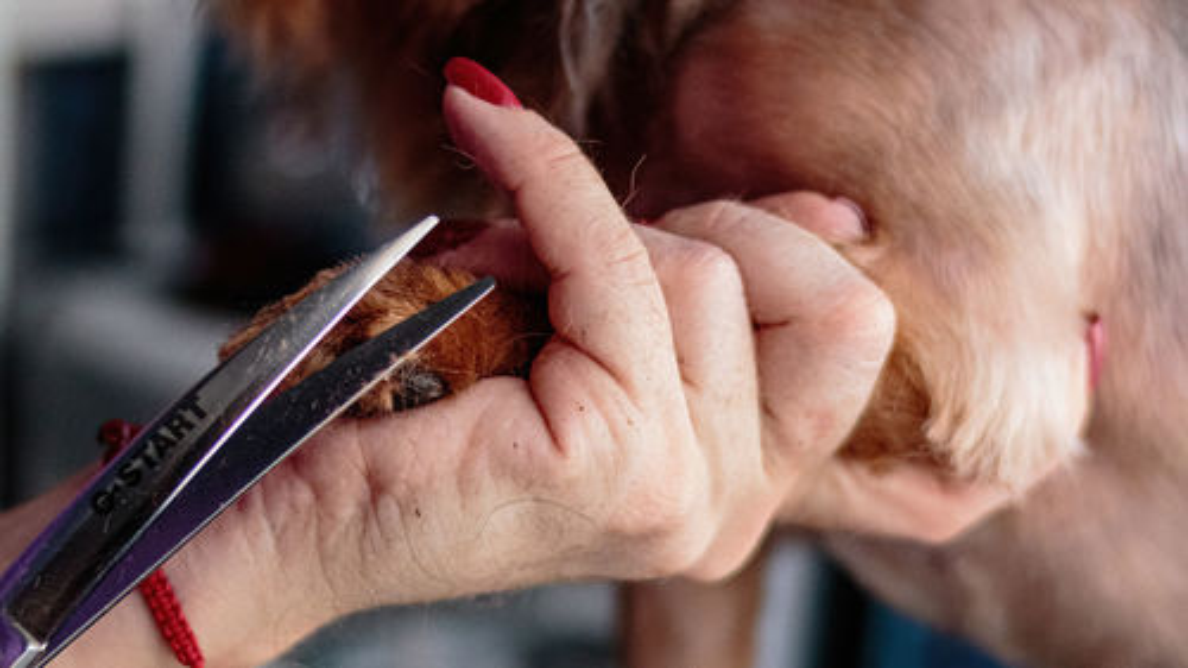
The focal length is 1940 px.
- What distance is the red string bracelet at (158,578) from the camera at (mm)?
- It's 442mm away.
